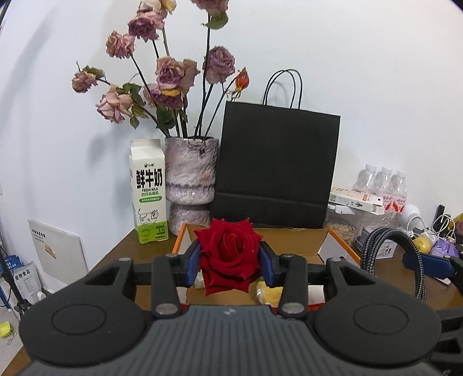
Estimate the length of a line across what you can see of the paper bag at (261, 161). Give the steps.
Actual size ~ 24.9 cm
Opposite edges: (218, 155), (333, 172)
Size in the image = sqrt((333 - 218)**2 + (172 - 155)**2) = 116 px
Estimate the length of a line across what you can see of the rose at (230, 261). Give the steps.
Actual size ~ 4.5 cm
Opposite edges: (227, 221), (233, 289)
Size in the image = sqrt((233 - 227)**2 + (289 - 221)**2) = 68 px
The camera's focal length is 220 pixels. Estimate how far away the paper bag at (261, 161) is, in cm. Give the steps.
Depth = focal length * actual size / size in the image = 220 * 24.9 / 116 = 47.2 cm
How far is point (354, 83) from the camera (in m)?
0.46
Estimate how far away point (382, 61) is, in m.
0.43
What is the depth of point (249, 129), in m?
0.43
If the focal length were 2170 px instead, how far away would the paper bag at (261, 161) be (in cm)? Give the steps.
Depth = focal length * actual size / size in the image = 2170 * 24.9 / 116 = 465.8 cm
